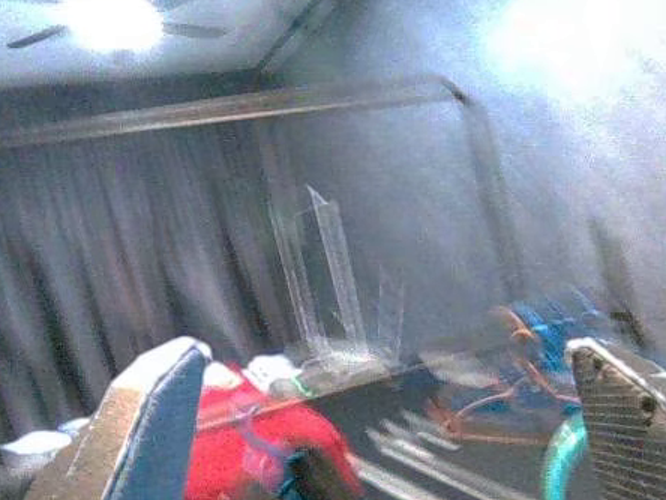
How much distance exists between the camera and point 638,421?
89 mm

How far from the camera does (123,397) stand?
3.50 inches

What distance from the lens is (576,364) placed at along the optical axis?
11.8cm

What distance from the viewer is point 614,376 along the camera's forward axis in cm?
10.0

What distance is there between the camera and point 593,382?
0.11 metres

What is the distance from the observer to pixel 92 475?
73 millimetres
